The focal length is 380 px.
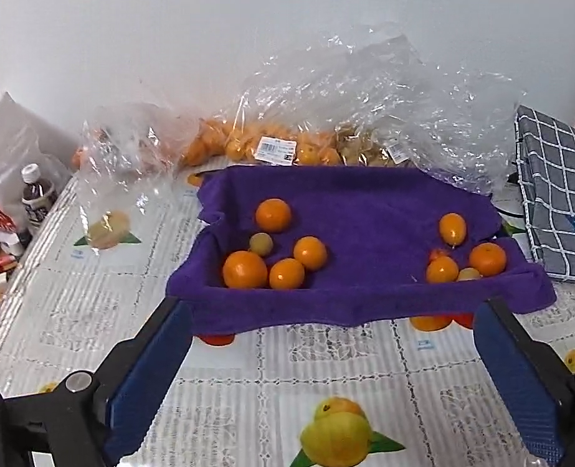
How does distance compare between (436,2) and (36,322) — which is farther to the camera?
(436,2)

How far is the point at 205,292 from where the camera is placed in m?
0.332

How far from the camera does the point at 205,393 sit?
0.292 m

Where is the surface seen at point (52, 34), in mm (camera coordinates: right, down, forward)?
(-429, -331, 514)

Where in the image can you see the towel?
[364, 225]

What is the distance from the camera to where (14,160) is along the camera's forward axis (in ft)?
1.640

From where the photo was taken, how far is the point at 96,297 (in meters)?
0.363

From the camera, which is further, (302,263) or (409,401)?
(302,263)

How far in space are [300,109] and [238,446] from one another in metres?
0.461

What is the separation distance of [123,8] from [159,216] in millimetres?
354

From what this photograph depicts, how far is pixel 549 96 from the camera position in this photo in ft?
1.950

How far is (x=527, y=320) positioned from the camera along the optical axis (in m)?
0.334

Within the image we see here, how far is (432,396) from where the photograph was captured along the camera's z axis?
0.285 meters

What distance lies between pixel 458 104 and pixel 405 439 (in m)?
0.372

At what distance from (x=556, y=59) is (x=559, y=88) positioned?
66 millimetres

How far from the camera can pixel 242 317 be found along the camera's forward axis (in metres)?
0.340

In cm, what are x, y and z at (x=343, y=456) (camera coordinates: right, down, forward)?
(3.7, 16.7, 25.0)

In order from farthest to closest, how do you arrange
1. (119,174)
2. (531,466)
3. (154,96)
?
(154,96) → (119,174) → (531,466)
